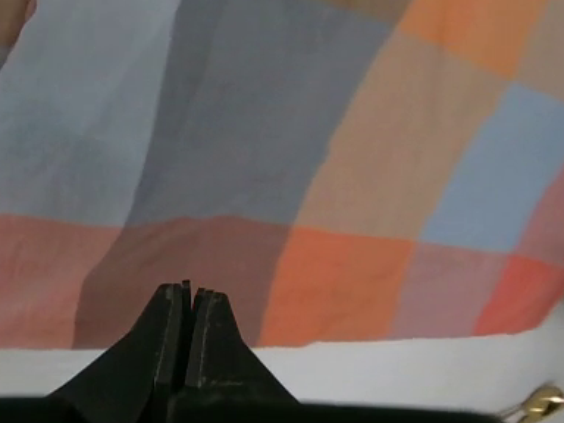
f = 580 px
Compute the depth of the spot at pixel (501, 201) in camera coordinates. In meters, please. 0.388 m
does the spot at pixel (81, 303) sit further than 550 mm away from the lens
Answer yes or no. no
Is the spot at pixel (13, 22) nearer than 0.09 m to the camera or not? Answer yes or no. no
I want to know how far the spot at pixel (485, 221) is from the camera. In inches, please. 15.3 in
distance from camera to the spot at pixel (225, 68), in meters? 0.227 m
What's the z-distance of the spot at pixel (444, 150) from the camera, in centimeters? 32.4 cm
